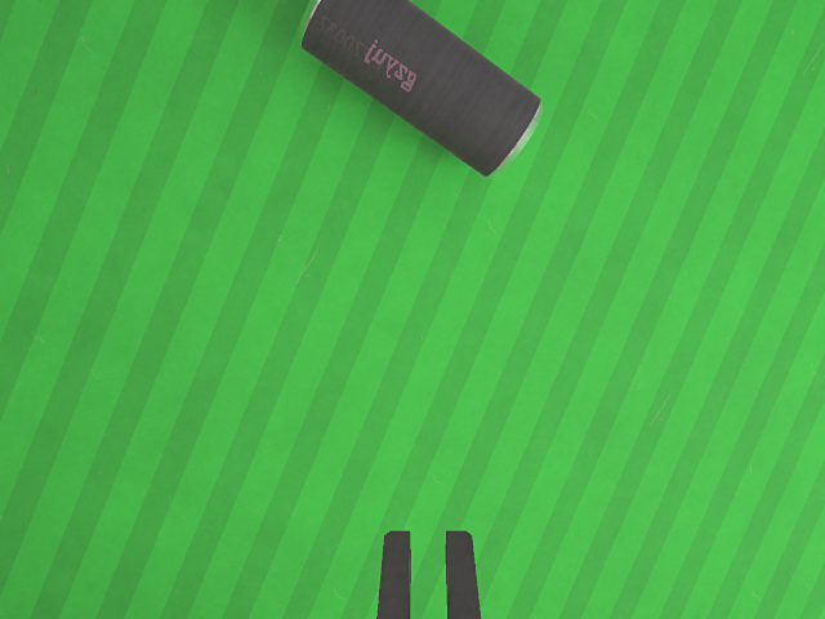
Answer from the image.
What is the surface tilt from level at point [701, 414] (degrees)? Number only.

0

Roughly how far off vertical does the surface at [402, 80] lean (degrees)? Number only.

54

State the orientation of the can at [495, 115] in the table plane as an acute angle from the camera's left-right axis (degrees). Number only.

33

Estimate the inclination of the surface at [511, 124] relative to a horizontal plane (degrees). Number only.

5

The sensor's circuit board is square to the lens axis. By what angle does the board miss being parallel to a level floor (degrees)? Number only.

11

